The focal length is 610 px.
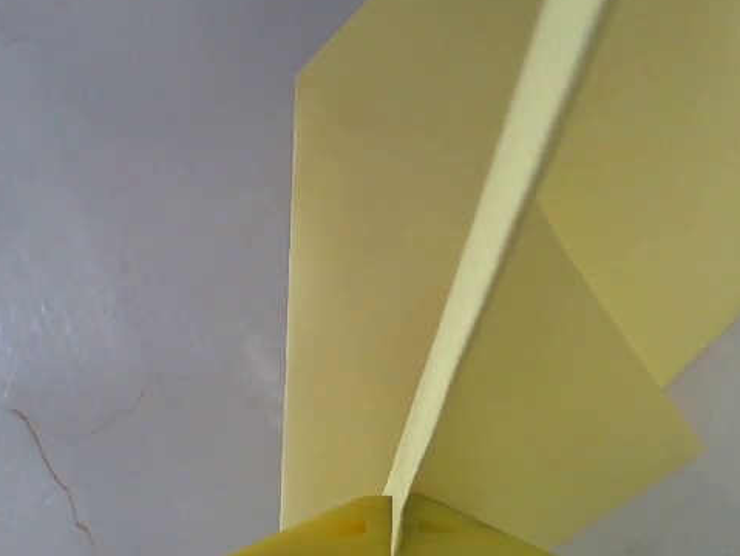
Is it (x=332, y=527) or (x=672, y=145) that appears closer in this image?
(x=332, y=527)

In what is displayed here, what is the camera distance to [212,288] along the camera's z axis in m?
0.137

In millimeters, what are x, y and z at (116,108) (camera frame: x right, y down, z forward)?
(-65, -44, 160)

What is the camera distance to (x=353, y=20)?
0.138m

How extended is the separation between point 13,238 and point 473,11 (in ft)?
0.428

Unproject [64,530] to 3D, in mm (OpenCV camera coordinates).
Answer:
(-70, 58, 137)

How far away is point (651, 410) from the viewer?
97mm

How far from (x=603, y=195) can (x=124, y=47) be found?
12.9cm

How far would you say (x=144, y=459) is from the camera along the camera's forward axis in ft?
0.437

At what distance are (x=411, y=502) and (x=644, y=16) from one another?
0.095 meters

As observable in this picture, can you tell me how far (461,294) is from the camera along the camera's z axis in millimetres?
114

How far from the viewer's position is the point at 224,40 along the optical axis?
15.1cm

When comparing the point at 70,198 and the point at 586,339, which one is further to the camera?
the point at 70,198

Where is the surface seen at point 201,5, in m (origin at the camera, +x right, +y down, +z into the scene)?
(-0.042, -0.068, 0.156)

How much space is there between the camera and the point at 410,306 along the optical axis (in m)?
0.118

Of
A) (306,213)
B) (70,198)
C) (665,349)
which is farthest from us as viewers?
(70,198)

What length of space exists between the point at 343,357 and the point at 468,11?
0.247 ft

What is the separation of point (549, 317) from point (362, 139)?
0.055m

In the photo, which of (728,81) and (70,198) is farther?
(70,198)

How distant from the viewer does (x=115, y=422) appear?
0.139m

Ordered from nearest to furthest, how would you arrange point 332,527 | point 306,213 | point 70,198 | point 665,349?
point 332,527
point 665,349
point 306,213
point 70,198

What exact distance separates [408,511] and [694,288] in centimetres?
6.0

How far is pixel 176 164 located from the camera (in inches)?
5.83
